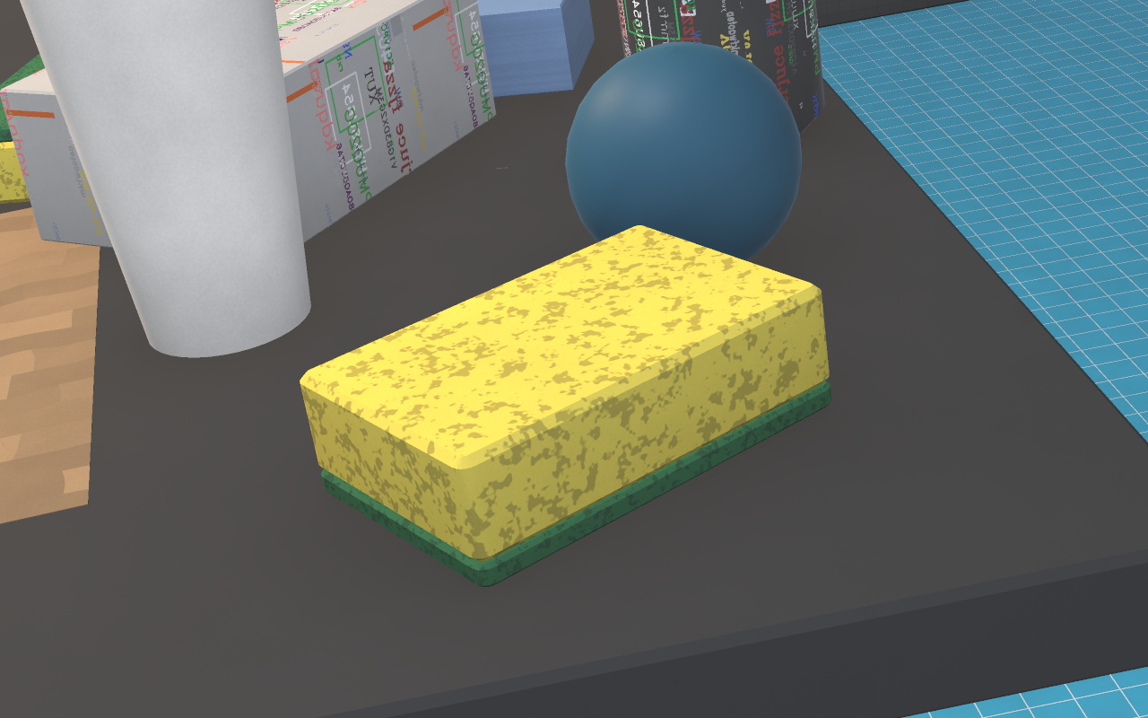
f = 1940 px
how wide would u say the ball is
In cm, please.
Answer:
6.4 cm
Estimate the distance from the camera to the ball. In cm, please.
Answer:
51.4 cm
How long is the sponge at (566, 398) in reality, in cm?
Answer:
12.4 cm
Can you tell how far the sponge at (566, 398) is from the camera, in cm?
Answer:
42.9 cm
